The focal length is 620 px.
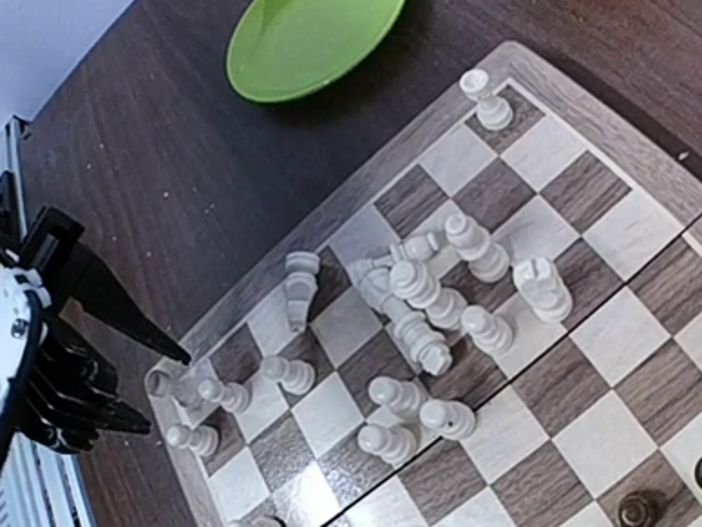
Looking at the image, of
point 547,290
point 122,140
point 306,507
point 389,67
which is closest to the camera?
point 547,290

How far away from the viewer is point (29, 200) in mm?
593

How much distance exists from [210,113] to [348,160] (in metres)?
0.154

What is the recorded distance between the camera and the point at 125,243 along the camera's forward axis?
0.458 meters

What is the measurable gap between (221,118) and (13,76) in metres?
0.422

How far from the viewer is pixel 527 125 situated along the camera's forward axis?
10.96 inches

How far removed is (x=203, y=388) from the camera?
308mm

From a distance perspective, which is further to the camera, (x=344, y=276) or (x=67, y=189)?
(x=67, y=189)

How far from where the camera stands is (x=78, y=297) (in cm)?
24.5

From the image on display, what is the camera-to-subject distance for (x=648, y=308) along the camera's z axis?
21.8 centimetres

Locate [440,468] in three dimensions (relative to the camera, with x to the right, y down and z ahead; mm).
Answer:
(36, 83, 239)

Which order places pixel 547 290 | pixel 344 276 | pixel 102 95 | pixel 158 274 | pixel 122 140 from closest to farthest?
1. pixel 547 290
2. pixel 344 276
3. pixel 158 274
4. pixel 122 140
5. pixel 102 95

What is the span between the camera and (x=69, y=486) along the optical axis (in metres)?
0.396

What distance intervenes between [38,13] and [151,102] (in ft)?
0.911

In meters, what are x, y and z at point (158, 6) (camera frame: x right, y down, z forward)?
(-0.205, -0.276, 0.598)

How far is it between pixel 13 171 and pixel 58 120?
0.282 feet

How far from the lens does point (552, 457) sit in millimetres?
217

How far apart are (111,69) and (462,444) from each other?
21.46 inches

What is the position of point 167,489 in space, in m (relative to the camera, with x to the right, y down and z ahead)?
(-0.113, 0.136, 0.346)

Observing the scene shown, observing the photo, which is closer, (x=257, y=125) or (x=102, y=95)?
(x=257, y=125)

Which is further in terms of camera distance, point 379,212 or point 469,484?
point 379,212

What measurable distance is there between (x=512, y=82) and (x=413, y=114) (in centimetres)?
7.3

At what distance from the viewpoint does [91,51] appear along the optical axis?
0.651 meters
